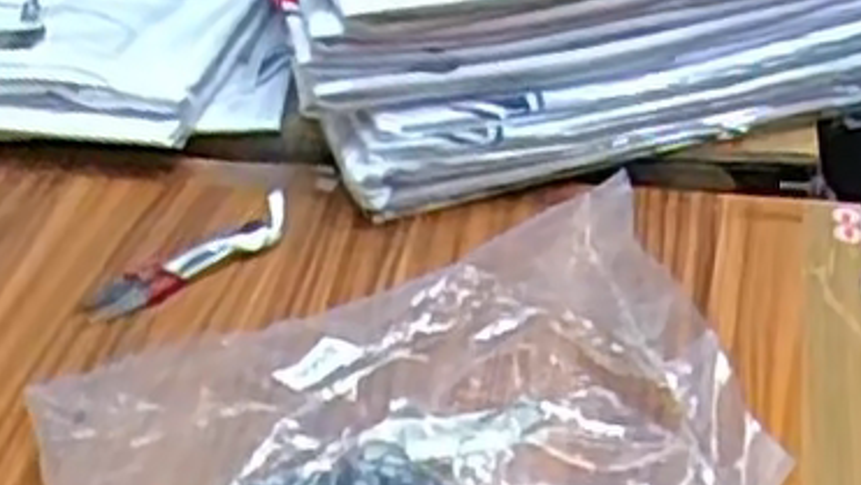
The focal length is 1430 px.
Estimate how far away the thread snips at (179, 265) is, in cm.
73.0
